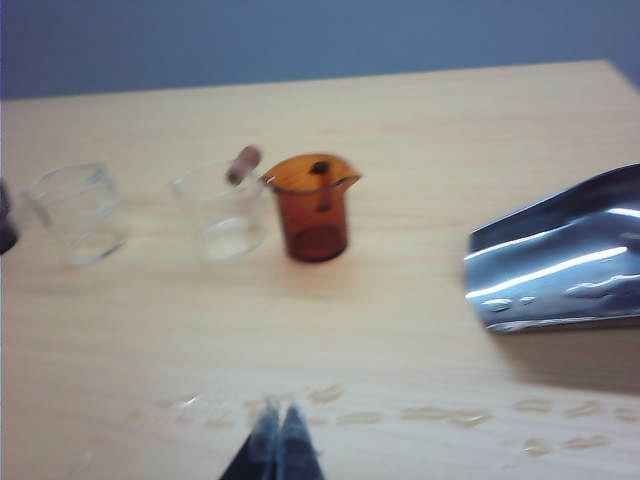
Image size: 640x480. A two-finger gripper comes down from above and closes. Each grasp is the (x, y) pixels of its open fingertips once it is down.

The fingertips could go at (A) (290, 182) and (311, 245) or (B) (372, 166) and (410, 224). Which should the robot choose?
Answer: A

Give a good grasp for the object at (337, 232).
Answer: [[253, 216], [374, 197]]

